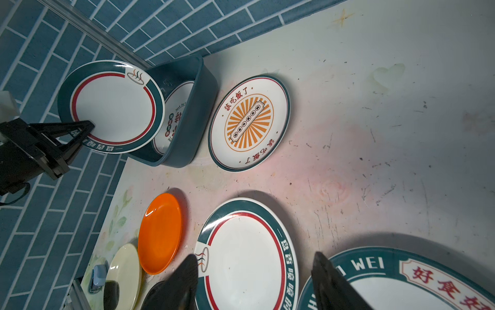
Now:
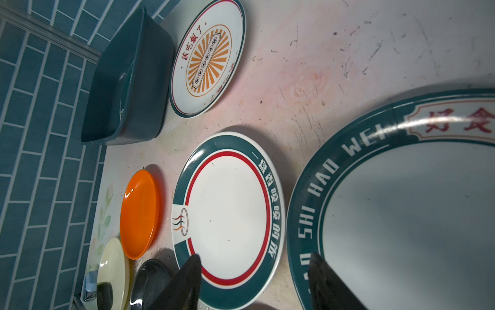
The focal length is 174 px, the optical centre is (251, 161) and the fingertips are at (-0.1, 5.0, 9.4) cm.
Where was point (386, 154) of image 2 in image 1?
[382, 279]
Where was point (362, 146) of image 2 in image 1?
[366, 267]
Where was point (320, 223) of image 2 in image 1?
out of view
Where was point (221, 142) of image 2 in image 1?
[250, 206]
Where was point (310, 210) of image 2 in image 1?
[317, 299]
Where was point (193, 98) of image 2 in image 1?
[229, 150]
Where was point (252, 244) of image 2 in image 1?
[264, 304]
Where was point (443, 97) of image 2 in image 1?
[428, 262]
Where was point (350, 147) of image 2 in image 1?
[357, 263]
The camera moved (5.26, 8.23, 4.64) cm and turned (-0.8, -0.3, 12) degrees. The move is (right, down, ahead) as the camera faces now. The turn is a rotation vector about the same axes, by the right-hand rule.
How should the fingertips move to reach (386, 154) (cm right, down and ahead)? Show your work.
In image 1: (382, 279)
Lens distortion: small, but non-square pixels can throw off triangulation
Estimated depth ≈ 12.6 cm
Right of the camera = (x - centre x) * depth / focal length = (386 - 251) * 12.6 / 174 = 9.8 cm
Down from the camera = (y - centre y) * depth / focal length = (154 - 161) * 12.6 / 174 = -0.5 cm
Offset = (right, down, depth) - fingertips = (9.8, -0.5, 12.6) - (-0.1, 5.0, 9.4) = (9.9, -5.5, 3.2) cm
Between the fingers? no
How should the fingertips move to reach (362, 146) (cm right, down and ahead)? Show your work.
In image 1: (366, 267)
Lens distortion: small, but non-square pixels can throw off triangulation
Estimated depth ≈ 13.2 cm
Right of the camera = (x - centre x) * depth / focal length = (362 - 251) * 13.2 / 174 = 8.4 cm
Down from the camera = (y - centre y) * depth / focal length = (146 - 161) * 13.2 / 174 = -1.1 cm
Offset = (right, down, depth) - fingertips = (8.4, -1.1, 13.2) - (-0.1, 5.0, 9.4) = (8.5, -6.1, 3.8) cm
Between the fingers? no
